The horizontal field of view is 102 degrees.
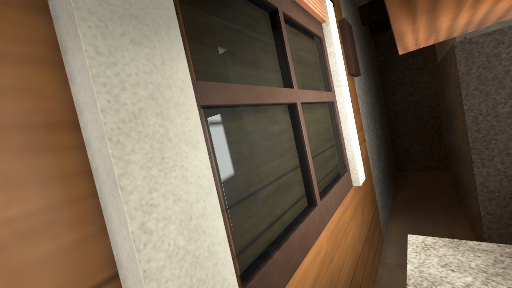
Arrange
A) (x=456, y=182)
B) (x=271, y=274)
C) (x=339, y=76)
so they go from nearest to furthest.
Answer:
(x=271, y=274) < (x=339, y=76) < (x=456, y=182)

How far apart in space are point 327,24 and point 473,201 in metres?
2.21

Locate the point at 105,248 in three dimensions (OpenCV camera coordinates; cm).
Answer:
(-25.6, 17.8, 35.7)

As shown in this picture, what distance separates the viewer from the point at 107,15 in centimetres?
31.7

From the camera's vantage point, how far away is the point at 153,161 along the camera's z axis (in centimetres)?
34.1

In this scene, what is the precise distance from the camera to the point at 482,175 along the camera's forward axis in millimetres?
1774

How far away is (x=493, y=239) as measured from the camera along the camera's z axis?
1801 mm

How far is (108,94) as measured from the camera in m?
0.30

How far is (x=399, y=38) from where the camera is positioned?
513mm

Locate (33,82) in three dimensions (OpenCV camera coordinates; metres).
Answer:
(-0.335, -0.093, 0.316)

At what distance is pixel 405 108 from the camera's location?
4151mm

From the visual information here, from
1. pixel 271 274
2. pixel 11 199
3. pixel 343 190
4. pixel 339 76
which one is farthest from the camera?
pixel 339 76

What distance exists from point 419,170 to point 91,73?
5.27m

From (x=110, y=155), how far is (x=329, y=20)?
1492 mm

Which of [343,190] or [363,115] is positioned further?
[363,115]

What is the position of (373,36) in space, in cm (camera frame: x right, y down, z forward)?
(220.1, -201.4, 393.2)

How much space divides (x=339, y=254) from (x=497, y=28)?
2.19 metres

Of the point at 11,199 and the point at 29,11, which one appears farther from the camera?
the point at 29,11

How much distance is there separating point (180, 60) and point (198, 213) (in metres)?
0.30

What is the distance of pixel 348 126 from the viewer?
1.39 metres

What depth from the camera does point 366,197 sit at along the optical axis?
1.92 meters

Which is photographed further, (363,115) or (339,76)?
(363,115)

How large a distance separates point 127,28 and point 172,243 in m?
0.36
